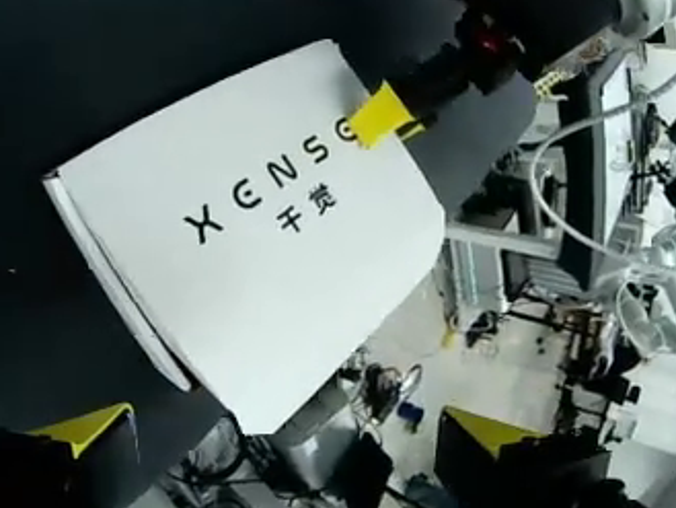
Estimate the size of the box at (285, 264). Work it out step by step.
Actual size ~ 16.2 cm
Edges: (177, 102), (347, 357)
Size in pixels = sqrt((347 - 177)**2 + (357 - 102)**2) = 306 px
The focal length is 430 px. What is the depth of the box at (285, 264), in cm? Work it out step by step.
Depth = focal length * actual size / size in pixels = 430 * 16.2 / 306 = 22.8 cm
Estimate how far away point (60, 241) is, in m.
0.216
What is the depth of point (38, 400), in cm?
21.8
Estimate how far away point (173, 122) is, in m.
0.201
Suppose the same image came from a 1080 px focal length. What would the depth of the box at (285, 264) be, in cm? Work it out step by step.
Depth = focal length * actual size / size in pixels = 1080 * 16.2 / 306 = 57.2 cm
